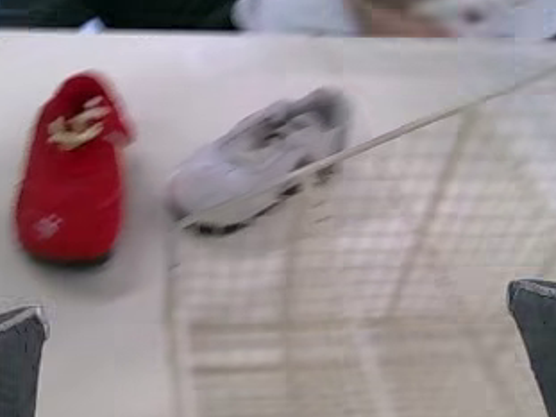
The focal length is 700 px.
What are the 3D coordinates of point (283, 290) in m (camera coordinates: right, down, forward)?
(0.003, 0.056, 0.468)

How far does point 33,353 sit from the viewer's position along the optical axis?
96 mm

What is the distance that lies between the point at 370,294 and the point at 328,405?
99 millimetres

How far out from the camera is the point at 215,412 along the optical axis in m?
0.39

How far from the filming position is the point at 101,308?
1.411 ft

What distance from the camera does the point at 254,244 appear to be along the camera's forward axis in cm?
49.8

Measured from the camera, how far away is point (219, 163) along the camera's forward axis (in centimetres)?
50.2

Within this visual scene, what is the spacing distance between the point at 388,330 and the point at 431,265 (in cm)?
7.7

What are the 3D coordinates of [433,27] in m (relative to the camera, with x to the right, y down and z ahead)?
(0.207, -0.240, 0.990)

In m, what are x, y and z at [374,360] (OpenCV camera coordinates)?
(0.060, 0.096, 0.435)

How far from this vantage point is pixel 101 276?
451 millimetres

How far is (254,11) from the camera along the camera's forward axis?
1.23 meters

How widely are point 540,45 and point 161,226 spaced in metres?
0.54

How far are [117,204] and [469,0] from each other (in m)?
0.68

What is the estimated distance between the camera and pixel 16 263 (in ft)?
1.47

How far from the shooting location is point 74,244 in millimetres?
433

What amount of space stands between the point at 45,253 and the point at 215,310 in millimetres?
114
